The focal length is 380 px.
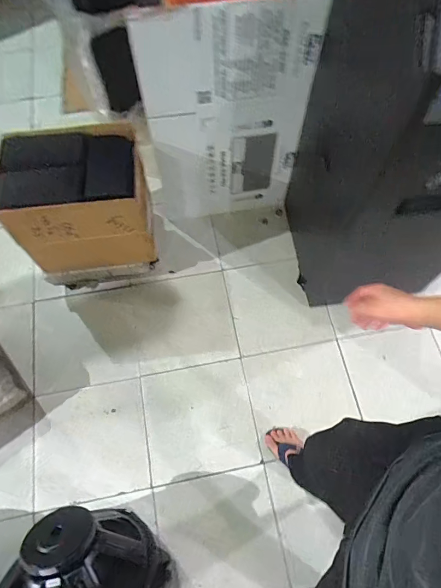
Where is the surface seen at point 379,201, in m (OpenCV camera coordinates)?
(0.508, -0.294, 1.216)

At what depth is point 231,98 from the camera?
126.1 centimetres

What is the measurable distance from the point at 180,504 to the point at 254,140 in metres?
1.32

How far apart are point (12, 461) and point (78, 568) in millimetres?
545

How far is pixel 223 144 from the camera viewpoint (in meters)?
1.43

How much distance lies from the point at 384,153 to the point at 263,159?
457mm

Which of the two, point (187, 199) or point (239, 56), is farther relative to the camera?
point (187, 199)

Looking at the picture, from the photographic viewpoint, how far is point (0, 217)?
1205 millimetres

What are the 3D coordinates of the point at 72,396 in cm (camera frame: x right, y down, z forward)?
(-56.1, 39.2, 144.9)

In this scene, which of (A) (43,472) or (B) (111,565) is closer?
(B) (111,565)

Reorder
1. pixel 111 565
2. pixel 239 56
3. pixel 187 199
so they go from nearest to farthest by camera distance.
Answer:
pixel 111 565 < pixel 239 56 < pixel 187 199

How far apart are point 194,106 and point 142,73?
0.609 ft

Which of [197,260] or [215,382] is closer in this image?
[215,382]

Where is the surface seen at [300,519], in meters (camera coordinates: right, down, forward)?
(0.280, 0.790, 1.281)

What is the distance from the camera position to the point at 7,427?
4.468 ft

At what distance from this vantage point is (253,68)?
1188 millimetres

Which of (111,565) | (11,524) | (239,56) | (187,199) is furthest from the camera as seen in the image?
(187,199)

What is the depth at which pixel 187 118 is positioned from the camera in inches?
52.09

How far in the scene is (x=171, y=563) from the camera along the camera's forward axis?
120.6 centimetres

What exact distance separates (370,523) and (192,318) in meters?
1.24

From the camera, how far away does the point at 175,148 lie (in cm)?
145.3

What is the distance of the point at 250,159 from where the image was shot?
1.52m

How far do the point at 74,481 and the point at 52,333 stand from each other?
0.75 metres
